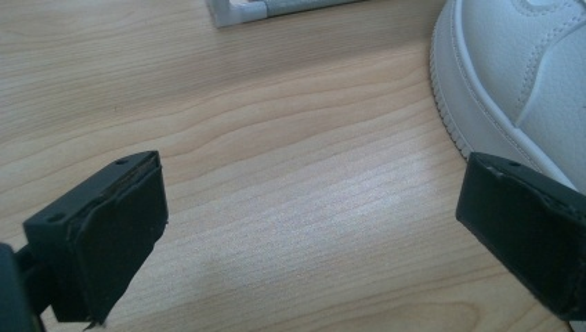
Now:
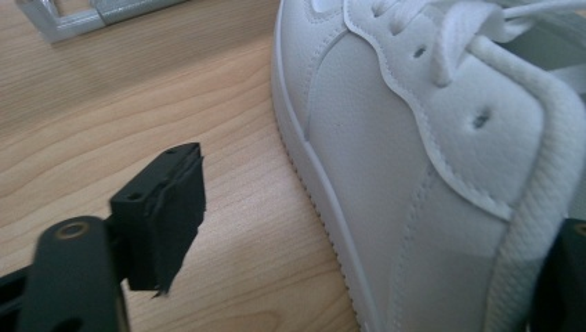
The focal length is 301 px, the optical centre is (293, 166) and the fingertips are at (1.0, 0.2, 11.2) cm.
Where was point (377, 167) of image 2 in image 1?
out of view
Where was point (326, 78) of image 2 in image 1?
[561, 63]
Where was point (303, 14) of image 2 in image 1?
[512, 9]
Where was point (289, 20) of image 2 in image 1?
[486, 15]
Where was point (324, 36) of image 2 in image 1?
[553, 25]
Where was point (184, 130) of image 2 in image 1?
[351, 115]
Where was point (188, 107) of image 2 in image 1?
[352, 94]
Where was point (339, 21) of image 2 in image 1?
[575, 11]
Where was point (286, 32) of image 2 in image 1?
[483, 27]
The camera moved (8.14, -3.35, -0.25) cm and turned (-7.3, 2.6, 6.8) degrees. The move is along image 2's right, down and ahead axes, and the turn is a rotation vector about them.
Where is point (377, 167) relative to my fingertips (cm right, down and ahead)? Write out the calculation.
Same point in image 1: out of view, so can't triangulate
Depth ≈ 9.8 cm
Right of the camera = (x - centre x) · depth / focal length = (377 - 293) · 9.8 / 301 = 2.7 cm
Down from the camera = (y - centre y) · depth / focal length = (167 - 166) · 9.8 / 301 = 0.0 cm
From the fingertips = (right, down, depth) - fingertips = (2.7, 0.0, 9.8) - (1.0, 0.2, 11.2) = (1.7, -0.2, -1.4) cm
Between the fingers? yes
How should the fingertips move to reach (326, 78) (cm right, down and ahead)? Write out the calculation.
Same point in image 1: (561, 63)
Lens distortion: small
With the camera's turn undone = (561, 63) rotated by (7.3, -2.6, -6.8) degrees = (536, -9)
Shift in x = 536 - 326 = 210 px
Pixels from centre = 536 - 293 = 243 px
Depth = (focal length · move right - pixels from centre · move ahead) / shift = (301 · 8.14 - 243 · (-0.25)) / 210 = (2450.14 - (-60.75)) / 210 = 2510.89 / 210 = 12.0 cm
Right of the camera = (x - centre x) · depth / focal length = (326 - 293) · 12.0 / 301 = 1.3 cm
Down from the camera = (y - centre y) · depth / focal length = (78 - 166) · 12.0 / 301 = -3.5 cm
From the fingertips = (right, down, depth) - fingertips = (1.3, -3.5, 12.0) - (1.0, 0.2, 11.2) = (0.3, -3.7, 0.8) cm
Between the fingers? no
